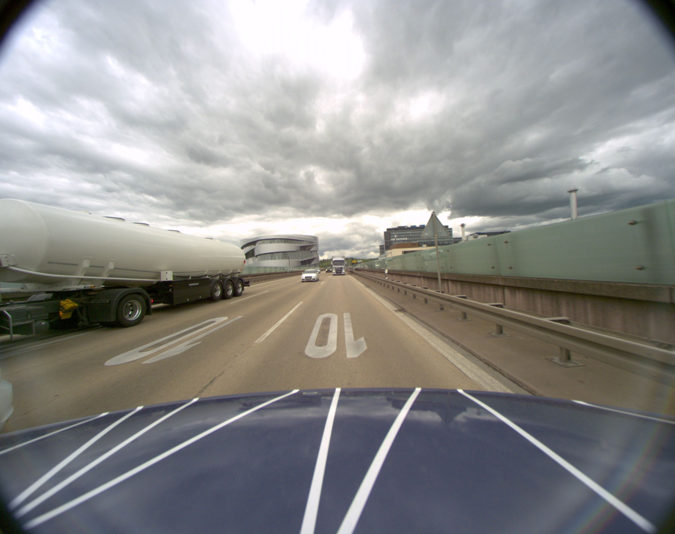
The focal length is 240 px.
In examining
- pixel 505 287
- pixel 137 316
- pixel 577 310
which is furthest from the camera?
pixel 137 316

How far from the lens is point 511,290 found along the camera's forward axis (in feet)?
17.2

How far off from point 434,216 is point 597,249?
395 cm

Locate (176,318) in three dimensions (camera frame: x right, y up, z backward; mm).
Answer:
(-6067, -1821, -8841)

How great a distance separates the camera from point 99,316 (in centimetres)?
646

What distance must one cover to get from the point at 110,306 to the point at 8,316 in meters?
1.78

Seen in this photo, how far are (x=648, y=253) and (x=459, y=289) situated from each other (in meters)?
4.94

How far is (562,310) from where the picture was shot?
4172 millimetres

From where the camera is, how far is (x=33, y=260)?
17.5 feet

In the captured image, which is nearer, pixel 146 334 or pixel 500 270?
pixel 500 270

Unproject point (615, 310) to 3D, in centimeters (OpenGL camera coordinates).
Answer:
(394, -58, -338)

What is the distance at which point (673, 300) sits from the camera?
2.72 metres

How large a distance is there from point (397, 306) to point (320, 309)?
3038 mm

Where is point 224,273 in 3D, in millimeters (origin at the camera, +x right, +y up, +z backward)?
(-6332, -207, -13098)

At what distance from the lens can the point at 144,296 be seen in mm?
7501

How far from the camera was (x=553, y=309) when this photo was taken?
172 inches

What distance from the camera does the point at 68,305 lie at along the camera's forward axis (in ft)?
21.6

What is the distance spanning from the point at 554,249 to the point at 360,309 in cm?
614

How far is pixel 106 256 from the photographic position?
6.61m

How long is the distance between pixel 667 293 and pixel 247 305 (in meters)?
12.1

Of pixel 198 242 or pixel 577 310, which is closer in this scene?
pixel 577 310

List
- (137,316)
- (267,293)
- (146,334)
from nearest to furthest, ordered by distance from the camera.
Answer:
(146,334) → (137,316) → (267,293)

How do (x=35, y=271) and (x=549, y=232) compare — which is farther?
(x=35, y=271)
